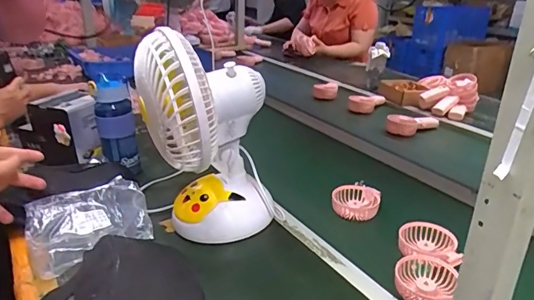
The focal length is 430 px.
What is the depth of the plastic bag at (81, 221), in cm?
68.7
